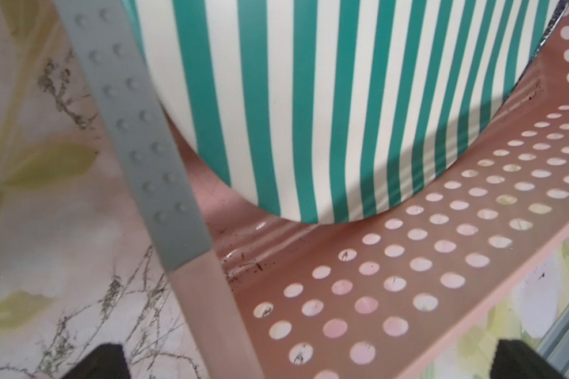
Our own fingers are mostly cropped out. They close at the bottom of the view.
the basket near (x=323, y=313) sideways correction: right: 5 mm
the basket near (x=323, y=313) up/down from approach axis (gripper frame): down: 28 mm
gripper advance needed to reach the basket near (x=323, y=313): 39 mm
